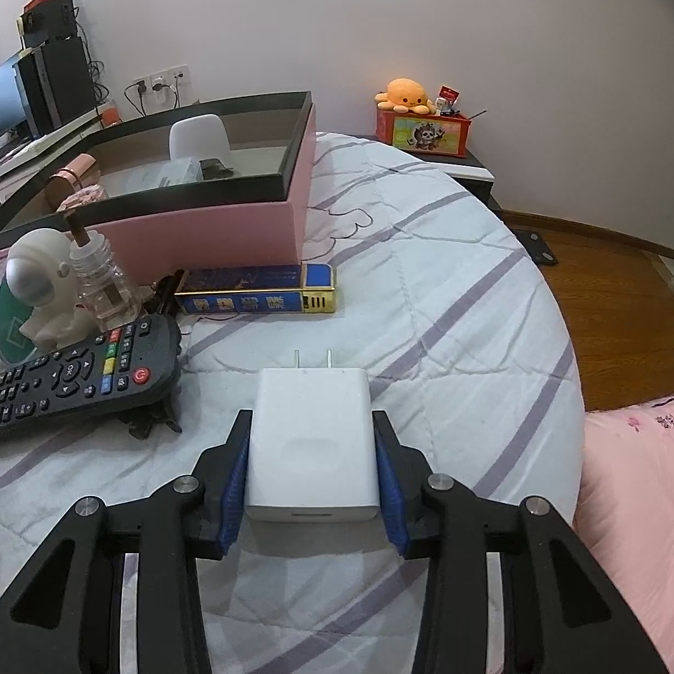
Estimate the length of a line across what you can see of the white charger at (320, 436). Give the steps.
True size ≈ 3.8 cm
Edge pixels: (250, 438), (374, 436)
Size in pixels = √((374 − 250)² + (438 − 436)²) = 124 px
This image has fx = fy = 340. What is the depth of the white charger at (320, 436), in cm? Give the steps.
Distance from the camera = focal length × true size ÷ size in pixels = 340 × 3.8 ÷ 124 = 10.4 cm
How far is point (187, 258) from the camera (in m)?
0.174
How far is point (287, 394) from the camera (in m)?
0.109
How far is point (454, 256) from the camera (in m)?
0.183
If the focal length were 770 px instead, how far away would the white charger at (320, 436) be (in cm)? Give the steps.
Distance from the camera = focal length × true size ÷ size in pixels = 770 × 3.8 ÷ 124 = 23.6 cm
